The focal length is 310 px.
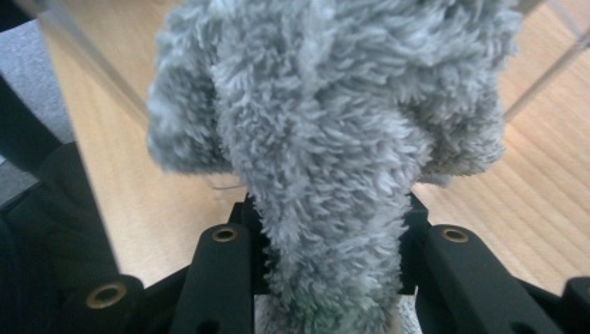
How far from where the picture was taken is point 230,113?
67mm

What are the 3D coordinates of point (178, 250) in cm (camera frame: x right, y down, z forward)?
(-6.4, 4.6, 16.7)

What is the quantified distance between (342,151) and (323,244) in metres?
0.022

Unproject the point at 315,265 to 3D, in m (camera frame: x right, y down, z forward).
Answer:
(0.005, 0.023, 0.071)

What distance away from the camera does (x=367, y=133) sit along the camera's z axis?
2.49 inches

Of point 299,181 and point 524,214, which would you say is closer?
point 299,181

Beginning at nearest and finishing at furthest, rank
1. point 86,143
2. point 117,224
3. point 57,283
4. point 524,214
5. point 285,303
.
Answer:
point 285,303 < point 524,214 < point 117,224 < point 86,143 < point 57,283

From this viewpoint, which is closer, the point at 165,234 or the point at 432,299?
the point at 432,299

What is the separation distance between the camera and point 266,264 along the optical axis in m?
0.078

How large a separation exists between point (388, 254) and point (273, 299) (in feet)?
0.103

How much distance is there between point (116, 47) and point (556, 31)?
316 millimetres

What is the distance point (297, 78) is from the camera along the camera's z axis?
62mm

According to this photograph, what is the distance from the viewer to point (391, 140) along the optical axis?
64mm

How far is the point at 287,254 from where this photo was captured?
7.3 centimetres

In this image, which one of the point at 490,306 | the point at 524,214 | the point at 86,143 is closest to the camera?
the point at 490,306

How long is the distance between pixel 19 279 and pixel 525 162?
357mm

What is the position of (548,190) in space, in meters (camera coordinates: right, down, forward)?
(0.133, 0.013, 0.160)

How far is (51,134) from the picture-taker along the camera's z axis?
0.410m

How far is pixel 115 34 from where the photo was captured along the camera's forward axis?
24.6 centimetres

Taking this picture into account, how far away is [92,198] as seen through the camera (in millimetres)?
275

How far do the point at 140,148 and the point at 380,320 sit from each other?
0.586ft

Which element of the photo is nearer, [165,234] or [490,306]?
[490,306]
